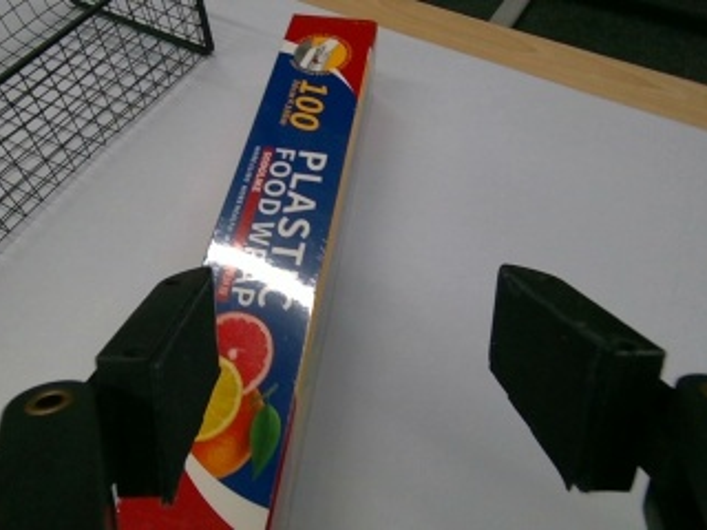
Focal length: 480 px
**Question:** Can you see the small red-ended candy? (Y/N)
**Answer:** N.

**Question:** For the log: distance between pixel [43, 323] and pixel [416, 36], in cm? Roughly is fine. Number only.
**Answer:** 33

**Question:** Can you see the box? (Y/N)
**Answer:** Y.

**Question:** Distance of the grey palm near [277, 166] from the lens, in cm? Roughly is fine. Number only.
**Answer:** Not in frame.

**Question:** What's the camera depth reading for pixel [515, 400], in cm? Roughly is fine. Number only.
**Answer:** 9

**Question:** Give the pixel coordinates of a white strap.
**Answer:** Not in this picture.

